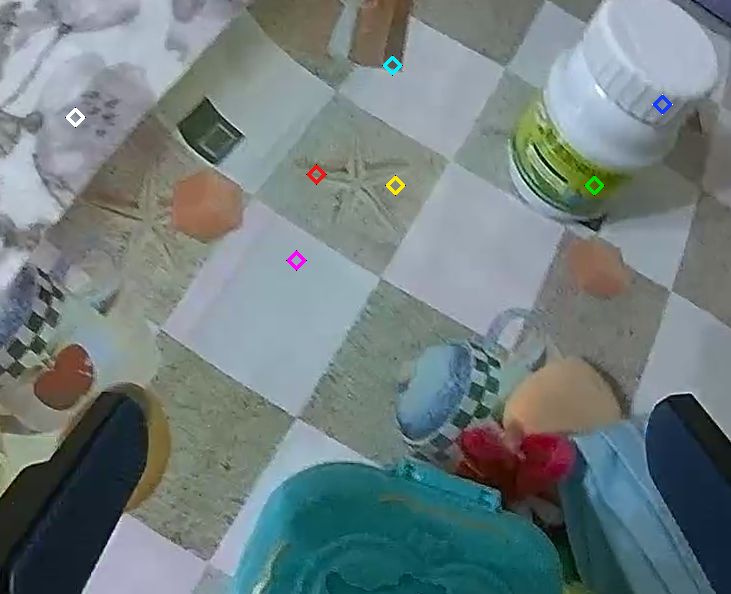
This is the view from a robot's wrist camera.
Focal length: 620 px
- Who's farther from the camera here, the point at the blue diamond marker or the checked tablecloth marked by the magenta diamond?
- the checked tablecloth marked by the magenta diamond
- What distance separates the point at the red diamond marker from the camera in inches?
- approximately 10.3 inches
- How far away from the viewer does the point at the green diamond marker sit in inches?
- approximately 9.2 inches
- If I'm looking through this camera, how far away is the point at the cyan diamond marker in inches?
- approximately 11.2 inches
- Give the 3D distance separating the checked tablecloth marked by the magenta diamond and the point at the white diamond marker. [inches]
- approximately 5.1 inches
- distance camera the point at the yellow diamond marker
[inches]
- approximately 10.5 inches
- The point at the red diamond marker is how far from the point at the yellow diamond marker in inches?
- approximately 1.4 inches
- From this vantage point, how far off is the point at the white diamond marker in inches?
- approximately 10.2 inches
